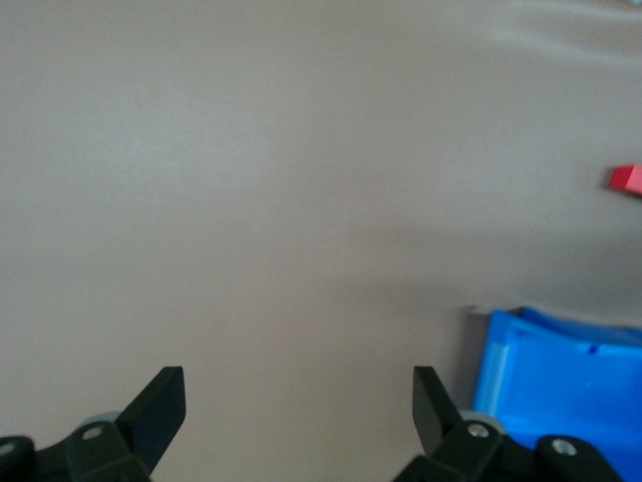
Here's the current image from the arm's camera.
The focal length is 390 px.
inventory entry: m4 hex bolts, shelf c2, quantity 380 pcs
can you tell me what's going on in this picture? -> a black two-fingered gripper is open above a plain pale surface, with a blue container at the lower right and part of a small red object at the right edge.
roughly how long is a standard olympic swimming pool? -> an olympic swimming pool is 50 metres long.
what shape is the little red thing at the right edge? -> blocky, with straight edges
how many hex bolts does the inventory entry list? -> the entry lists 380 pcs of m4 hex bolts.
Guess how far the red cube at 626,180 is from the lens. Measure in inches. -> The camera is 23.0 in from the red cube at 626,180.
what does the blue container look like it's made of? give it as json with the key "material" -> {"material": "plastic"}
